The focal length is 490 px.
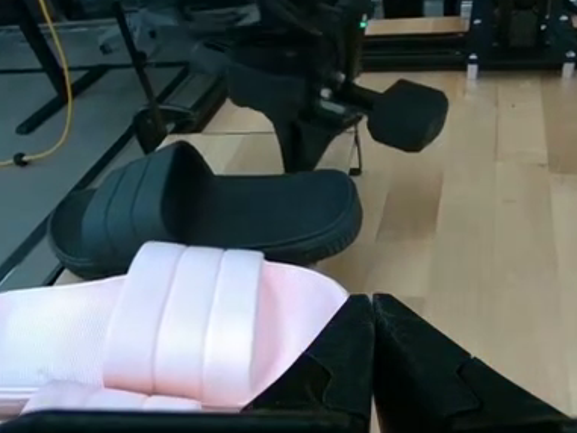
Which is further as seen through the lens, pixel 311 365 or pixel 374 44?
pixel 374 44

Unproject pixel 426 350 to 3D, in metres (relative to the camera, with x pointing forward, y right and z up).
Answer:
(0.073, 0.021, -0.021)

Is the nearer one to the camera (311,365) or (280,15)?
(311,365)

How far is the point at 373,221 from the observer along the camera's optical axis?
0.43m

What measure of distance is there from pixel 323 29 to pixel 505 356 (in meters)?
0.24

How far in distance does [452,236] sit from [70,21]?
415.2cm

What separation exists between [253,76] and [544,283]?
0.824ft

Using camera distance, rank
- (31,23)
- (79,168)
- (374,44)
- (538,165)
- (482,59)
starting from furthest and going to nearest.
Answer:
(31,23) > (79,168) > (374,44) > (482,59) > (538,165)

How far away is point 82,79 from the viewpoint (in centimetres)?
332.8

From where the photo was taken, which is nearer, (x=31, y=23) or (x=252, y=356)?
(x=252, y=356)

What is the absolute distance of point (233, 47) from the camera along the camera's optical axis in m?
0.32

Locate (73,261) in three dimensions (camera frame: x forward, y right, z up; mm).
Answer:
(354, -149, -32)

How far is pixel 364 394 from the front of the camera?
0.06m

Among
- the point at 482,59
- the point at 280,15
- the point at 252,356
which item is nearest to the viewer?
the point at 252,356

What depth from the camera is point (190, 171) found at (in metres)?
0.37

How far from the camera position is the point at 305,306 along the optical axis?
11.10 inches

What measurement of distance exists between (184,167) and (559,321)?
0.28 meters

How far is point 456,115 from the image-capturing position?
532mm

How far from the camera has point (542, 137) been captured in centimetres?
47.3

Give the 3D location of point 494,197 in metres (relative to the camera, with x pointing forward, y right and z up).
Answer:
(0.423, 0.183, 0.017)

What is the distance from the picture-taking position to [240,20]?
311 mm

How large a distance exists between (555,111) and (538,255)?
0.716 feet

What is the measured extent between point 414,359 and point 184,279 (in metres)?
0.21
